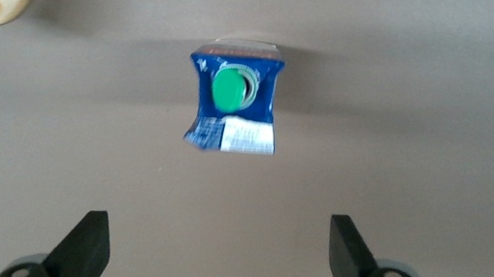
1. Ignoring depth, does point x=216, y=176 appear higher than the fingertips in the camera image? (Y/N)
Y.
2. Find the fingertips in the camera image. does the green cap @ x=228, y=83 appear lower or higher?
Higher.
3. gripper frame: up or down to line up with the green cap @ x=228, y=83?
Up.
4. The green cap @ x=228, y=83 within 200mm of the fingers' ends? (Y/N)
Y.
